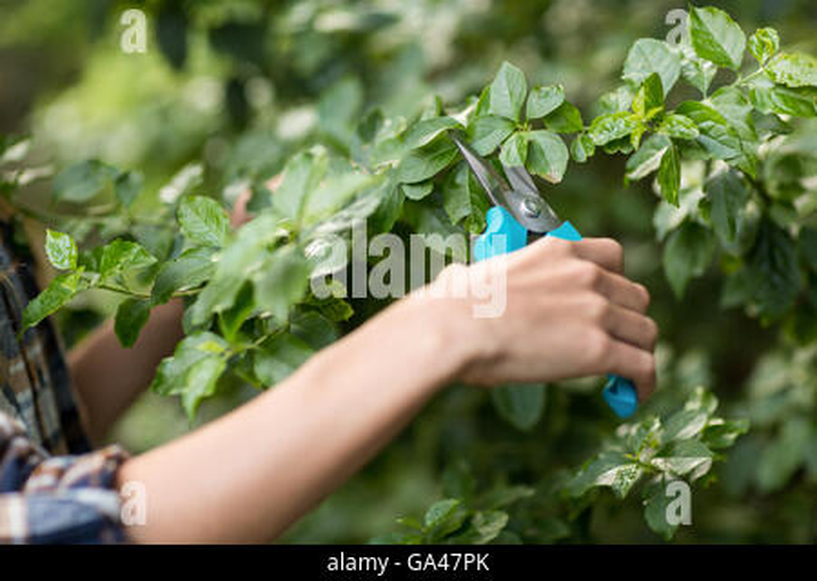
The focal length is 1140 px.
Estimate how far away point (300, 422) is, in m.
0.537
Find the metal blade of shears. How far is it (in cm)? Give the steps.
Location: (512, 193)
Opposite edges: (452, 138), (554, 229)
Span in the image = √((554 − 452)² + (229 − 138)²) = 137 px
True span ≈ 7.7 cm
Distance from the camera = focal length × true span ÷ span in the image = 1140 × 7.7 ÷ 137 = 64.1 cm
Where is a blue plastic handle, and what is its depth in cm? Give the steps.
Location: (516, 240)
Opposite edges: (491, 209), (634, 413)
Span in the image = √((634 − 491)² + (413 − 209)²) = 249 px
True span ≈ 13.5 cm
Distance from the camera = focal length × true span ÷ span in the image = 1140 × 13.5 ÷ 249 = 61.8 cm
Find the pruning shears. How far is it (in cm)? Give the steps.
Location: (527, 227)
Opposite edges: (458, 137), (632, 413)
Span in the image = √((632 − 458)² + (413 − 137)²) = 326 px
True span ≈ 18.1 cm
Distance from the camera = focal length × true span ÷ span in the image = 1140 × 18.1 ÷ 326 = 63.3 cm
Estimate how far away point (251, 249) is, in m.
0.558
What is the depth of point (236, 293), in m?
0.580
